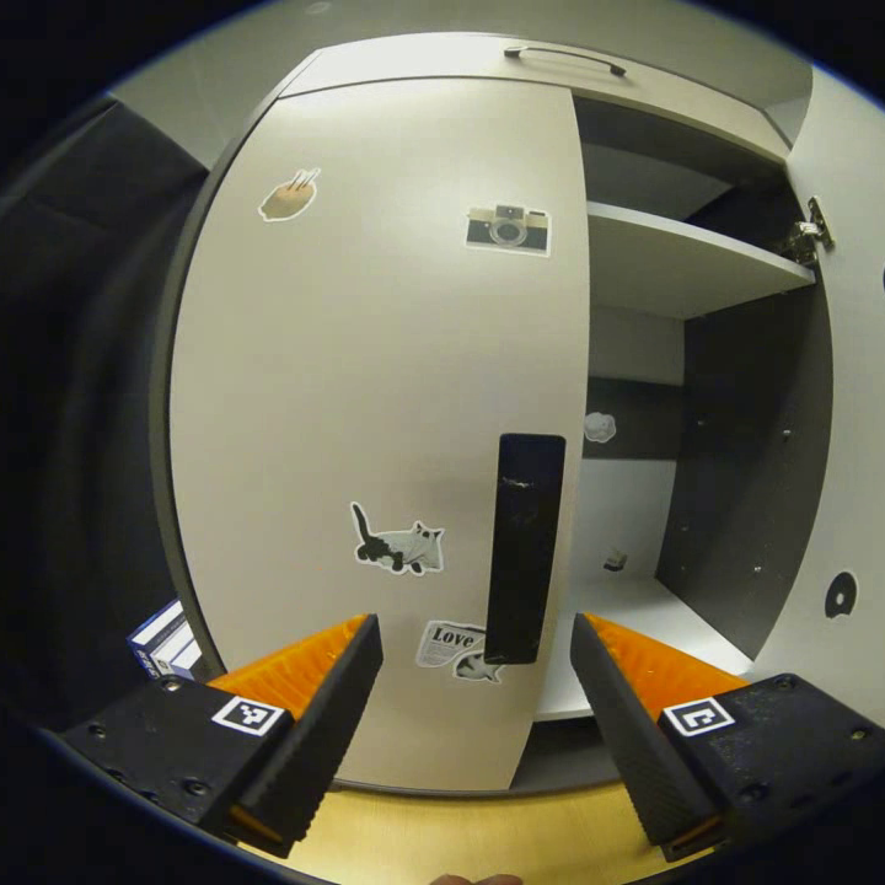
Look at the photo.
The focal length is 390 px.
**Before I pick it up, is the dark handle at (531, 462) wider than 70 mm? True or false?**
False.

